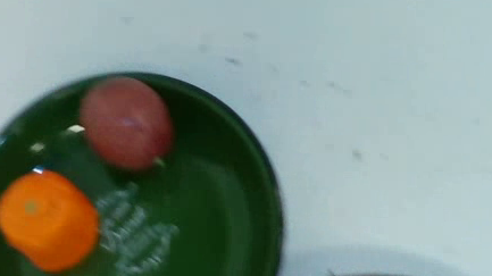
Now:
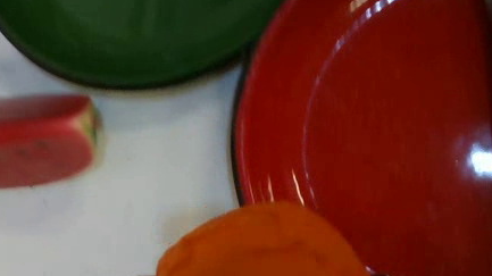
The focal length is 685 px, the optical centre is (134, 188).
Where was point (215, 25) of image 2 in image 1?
out of view
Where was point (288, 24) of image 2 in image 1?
out of view
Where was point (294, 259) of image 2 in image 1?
out of view
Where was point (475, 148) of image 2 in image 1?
out of view
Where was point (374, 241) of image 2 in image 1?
out of view
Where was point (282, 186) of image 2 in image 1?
out of view
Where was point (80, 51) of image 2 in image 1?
out of view
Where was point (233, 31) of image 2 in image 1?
out of view
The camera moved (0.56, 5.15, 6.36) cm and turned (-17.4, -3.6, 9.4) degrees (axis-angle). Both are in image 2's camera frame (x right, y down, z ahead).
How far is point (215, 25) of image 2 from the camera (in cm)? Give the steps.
In image 1: out of view, so can't triangulate
Estimated depth: about 38.8 cm
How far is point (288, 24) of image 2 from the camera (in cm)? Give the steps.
In image 1: out of view, so can't triangulate
Estimated depth: about 35.1 cm
